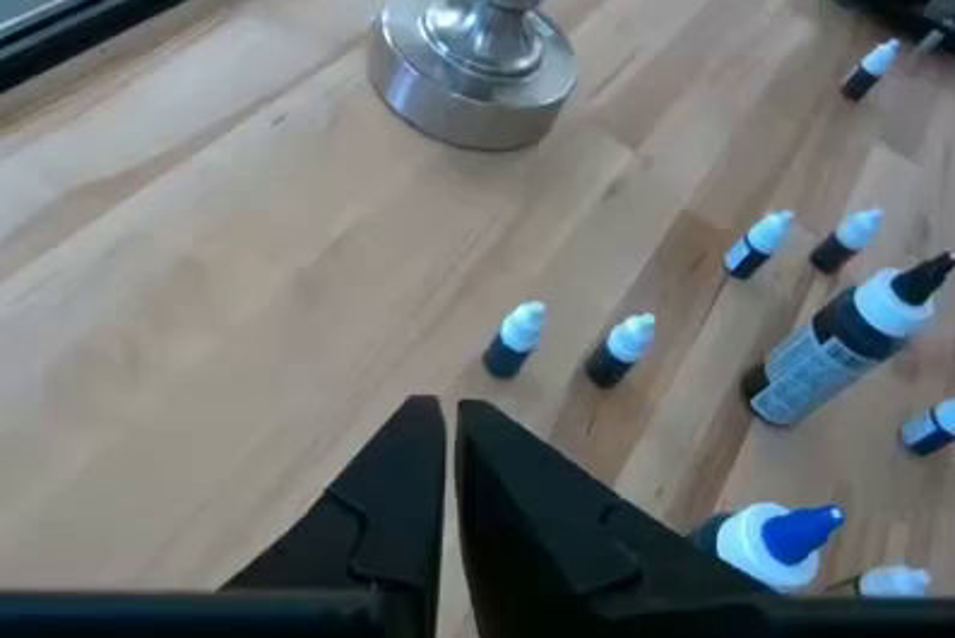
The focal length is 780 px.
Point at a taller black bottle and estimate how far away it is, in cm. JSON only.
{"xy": [857, 331], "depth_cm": 34.3}
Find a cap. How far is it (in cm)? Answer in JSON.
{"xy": [799, 528], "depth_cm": 23.4}
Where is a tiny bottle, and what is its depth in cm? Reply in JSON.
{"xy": [617, 355], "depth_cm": 37.0}
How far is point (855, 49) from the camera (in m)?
0.669
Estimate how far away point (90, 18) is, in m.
0.447
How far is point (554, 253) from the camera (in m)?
0.440
